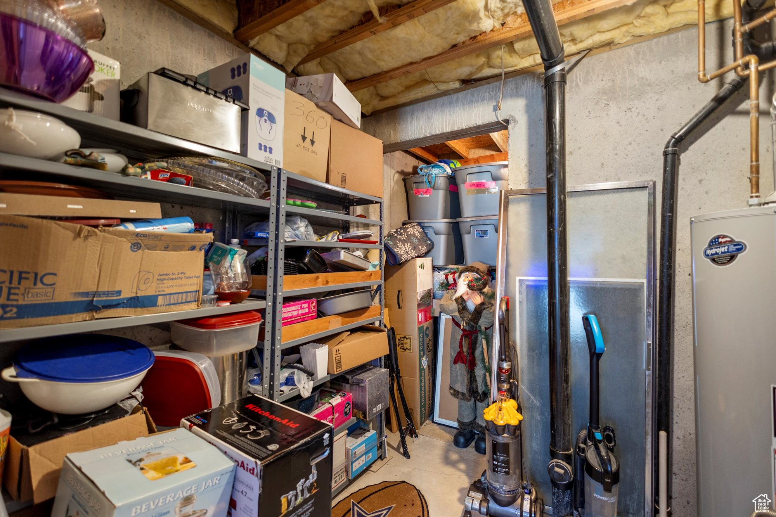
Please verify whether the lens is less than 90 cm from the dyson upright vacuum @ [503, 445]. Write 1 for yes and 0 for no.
0
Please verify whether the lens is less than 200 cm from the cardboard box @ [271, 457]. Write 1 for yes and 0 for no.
1
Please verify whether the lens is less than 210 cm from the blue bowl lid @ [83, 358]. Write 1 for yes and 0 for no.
1
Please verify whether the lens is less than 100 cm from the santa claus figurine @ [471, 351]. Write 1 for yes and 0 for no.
0
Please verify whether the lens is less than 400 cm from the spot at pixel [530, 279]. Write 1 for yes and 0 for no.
1
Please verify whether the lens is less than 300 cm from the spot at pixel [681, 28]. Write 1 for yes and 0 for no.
1
